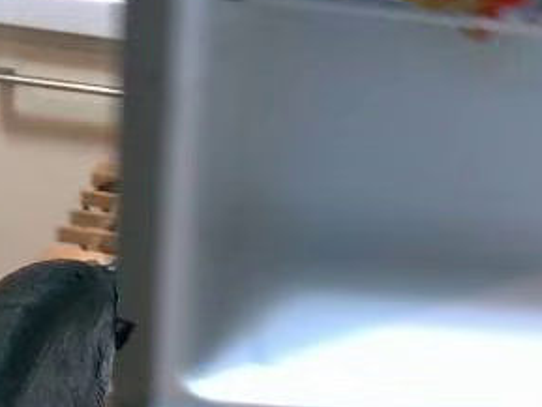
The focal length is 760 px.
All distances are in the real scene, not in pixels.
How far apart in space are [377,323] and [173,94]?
20.0 centimetres

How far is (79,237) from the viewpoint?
0.616m

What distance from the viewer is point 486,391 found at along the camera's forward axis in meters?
0.391

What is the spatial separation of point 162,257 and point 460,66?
0.273 metres

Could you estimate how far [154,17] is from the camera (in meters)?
0.306

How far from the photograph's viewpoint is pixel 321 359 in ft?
1.319

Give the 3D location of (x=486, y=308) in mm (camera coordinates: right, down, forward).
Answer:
(139, 68, 478)

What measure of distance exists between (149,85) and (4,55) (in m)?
0.485

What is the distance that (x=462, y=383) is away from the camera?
1.299ft

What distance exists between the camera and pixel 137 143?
325mm

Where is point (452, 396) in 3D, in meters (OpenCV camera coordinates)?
(0.094, 0.100, 0.384)

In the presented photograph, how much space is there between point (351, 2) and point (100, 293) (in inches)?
14.13

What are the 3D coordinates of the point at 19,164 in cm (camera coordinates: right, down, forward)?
(-25.1, -3.9, 78.1)

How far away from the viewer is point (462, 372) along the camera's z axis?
40.6 centimetres

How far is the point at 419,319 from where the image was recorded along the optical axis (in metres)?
0.455

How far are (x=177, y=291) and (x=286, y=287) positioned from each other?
0.124 m

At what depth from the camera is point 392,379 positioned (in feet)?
1.289
